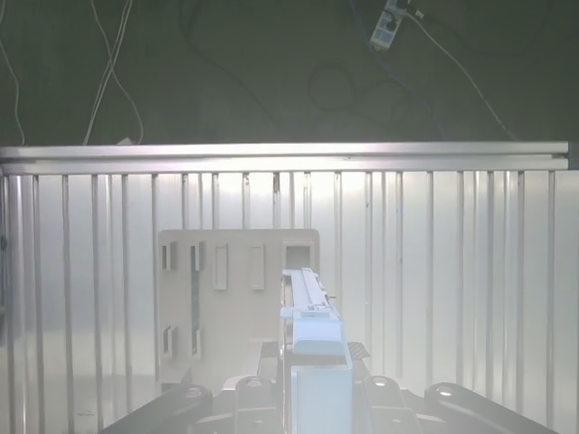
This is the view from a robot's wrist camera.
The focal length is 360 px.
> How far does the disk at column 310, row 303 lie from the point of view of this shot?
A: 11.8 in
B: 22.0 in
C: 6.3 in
C: 6.3 in
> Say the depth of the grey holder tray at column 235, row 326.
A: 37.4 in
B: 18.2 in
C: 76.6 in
B: 18.2 in
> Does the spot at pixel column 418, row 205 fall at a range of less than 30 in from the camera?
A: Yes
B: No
A: Yes
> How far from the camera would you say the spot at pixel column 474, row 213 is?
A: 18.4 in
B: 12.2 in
A: 18.4 in
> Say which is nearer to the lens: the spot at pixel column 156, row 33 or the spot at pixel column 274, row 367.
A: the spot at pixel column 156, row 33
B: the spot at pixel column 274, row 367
B: the spot at pixel column 274, row 367
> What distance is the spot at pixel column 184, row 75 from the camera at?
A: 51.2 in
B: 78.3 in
A: 51.2 in
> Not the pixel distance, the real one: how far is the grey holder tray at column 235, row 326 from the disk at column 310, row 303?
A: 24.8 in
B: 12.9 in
B: 12.9 in
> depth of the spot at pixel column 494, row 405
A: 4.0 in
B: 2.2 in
A: 4.0 in
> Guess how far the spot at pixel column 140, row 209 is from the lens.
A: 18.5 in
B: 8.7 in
A: 18.5 in
